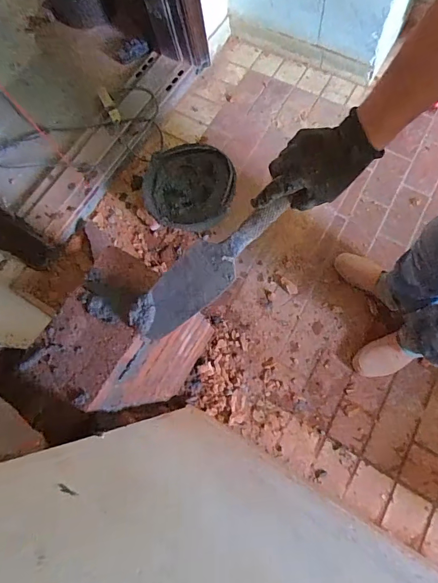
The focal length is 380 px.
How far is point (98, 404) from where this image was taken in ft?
2.025

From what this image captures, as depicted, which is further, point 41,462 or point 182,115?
point 182,115

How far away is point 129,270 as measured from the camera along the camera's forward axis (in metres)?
0.640

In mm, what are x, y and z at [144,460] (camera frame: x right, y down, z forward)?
(-93, 210, 531)

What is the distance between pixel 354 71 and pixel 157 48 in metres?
0.732

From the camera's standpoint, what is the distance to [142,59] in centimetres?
137.0

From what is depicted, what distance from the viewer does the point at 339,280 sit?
1.145 metres

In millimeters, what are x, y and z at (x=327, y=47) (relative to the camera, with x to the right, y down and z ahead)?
(389, -876, 1242)

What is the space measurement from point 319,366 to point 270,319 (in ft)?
0.626

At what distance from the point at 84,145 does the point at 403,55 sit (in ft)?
3.797

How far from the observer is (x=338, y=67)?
50.50 inches

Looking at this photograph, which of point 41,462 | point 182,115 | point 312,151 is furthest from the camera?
point 182,115

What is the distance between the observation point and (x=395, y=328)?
1.100 m

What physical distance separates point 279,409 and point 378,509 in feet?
1.066

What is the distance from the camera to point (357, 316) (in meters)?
1.130

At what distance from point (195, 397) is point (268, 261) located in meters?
0.453

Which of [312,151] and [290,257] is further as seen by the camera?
[290,257]

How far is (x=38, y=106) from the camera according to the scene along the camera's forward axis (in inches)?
52.07

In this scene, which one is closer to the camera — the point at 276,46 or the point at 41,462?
the point at 41,462

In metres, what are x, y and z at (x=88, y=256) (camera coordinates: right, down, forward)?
(-0.427, -0.123, 1.286)

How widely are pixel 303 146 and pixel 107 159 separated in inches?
39.92

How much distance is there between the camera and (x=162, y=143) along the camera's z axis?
52.60 inches

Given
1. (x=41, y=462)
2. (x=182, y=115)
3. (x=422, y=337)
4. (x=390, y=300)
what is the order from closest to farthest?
(x=41, y=462)
(x=422, y=337)
(x=390, y=300)
(x=182, y=115)
